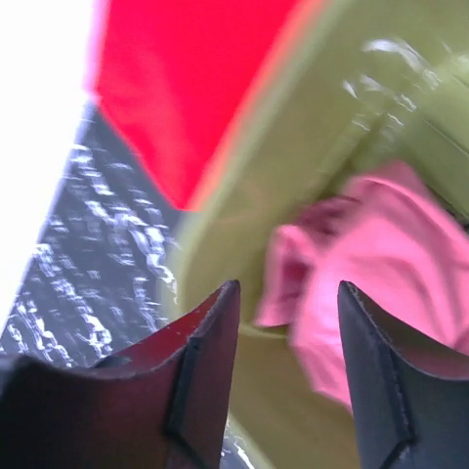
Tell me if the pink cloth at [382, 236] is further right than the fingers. yes
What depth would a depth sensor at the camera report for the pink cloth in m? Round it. approximately 0.23 m
